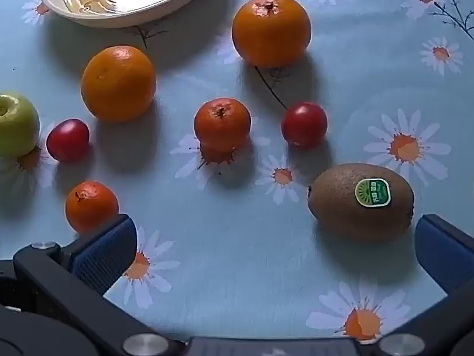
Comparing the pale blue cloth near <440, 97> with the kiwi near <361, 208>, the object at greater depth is the pale blue cloth.
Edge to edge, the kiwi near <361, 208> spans 4.7 centimeters.
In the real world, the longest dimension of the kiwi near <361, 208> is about 6.6 centimeters.
